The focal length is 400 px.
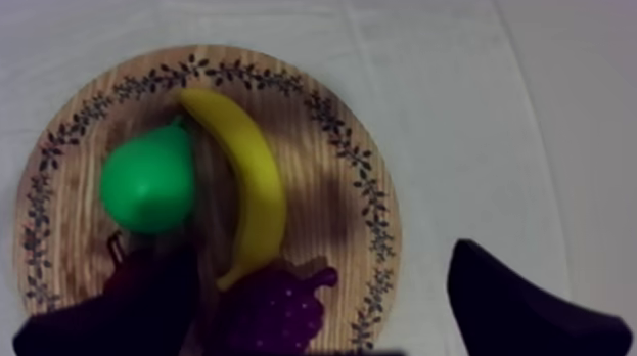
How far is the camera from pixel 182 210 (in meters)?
0.241

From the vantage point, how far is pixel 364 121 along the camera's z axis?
13.17 inches

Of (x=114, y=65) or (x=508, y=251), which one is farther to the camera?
(x=508, y=251)

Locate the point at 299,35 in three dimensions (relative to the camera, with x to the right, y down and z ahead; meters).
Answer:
(-0.017, -0.122, 0.324)

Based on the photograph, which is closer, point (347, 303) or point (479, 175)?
point (347, 303)

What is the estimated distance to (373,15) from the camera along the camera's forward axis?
34.9 centimetres

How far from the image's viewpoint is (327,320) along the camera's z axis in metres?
0.298

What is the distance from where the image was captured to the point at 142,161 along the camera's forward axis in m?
0.224

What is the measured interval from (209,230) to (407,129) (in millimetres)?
190

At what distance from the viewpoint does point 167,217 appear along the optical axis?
0.234 meters

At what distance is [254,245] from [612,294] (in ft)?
1.343

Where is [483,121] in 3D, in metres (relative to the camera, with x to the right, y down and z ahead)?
(0.166, -0.058, 0.377)

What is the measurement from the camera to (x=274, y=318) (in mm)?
248

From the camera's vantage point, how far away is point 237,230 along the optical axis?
0.277m

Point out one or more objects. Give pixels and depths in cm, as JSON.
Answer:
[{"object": "banana", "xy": [248, 185], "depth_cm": 26.8}, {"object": "pear", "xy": [148, 185], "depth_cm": 22.3}, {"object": "grapes", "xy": [275, 311], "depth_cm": 24.9}]

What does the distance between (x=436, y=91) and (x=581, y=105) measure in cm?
16.9

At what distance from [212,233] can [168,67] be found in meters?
0.132

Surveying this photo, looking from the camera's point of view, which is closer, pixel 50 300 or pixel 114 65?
pixel 50 300
